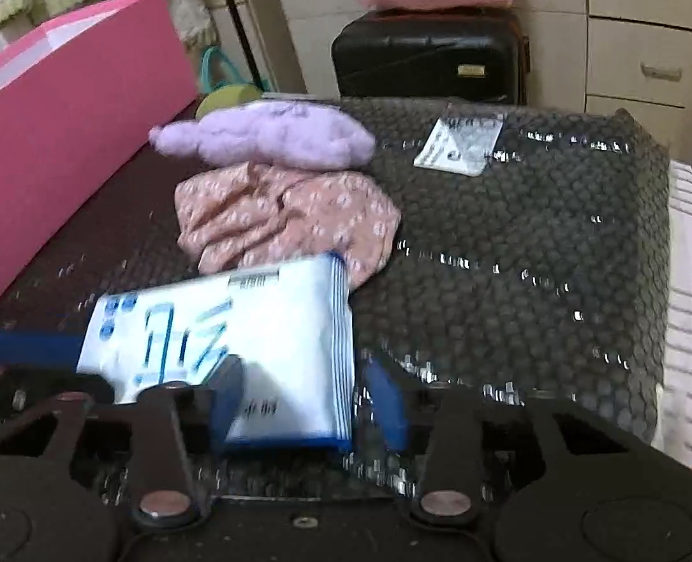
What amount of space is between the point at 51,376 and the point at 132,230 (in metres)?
0.141

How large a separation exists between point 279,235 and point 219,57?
1285 mm

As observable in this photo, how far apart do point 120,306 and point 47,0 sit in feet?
3.372

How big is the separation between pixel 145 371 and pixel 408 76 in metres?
0.776

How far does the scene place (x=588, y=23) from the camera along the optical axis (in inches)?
30.63

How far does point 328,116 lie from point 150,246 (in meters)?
0.125

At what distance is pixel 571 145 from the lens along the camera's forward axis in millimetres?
227

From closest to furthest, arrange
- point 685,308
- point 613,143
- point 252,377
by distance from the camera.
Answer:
point 252,377 → point 685,308 → point 613,143

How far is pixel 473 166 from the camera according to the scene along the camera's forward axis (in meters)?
0.235

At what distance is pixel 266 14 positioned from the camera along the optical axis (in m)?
1.184

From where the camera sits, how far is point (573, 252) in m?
0.186

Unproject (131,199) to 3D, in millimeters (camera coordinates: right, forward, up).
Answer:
(-146, 297, 55)

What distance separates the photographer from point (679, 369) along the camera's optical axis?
0.499ft

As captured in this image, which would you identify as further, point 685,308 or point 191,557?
point 685,308

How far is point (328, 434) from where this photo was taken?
0.138 m

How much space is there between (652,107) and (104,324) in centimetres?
111.0

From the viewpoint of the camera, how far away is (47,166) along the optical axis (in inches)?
10.65

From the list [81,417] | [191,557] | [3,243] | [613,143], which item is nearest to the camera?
[191,557]

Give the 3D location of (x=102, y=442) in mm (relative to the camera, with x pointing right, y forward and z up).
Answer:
(-45, 78, -31)

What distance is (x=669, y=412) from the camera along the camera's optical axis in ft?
0.460

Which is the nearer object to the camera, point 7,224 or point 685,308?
point 685,308

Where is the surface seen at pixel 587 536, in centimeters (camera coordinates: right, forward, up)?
(3.2, 4.9, -3.3)

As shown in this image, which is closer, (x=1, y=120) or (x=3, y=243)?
(x=1, y=120)
